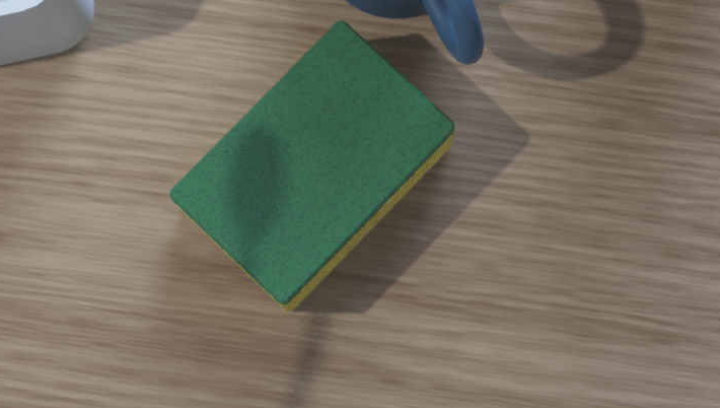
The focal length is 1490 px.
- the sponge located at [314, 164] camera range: 22.5 inches
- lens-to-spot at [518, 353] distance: 23.4 inches
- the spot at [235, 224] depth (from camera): 22.4 inches
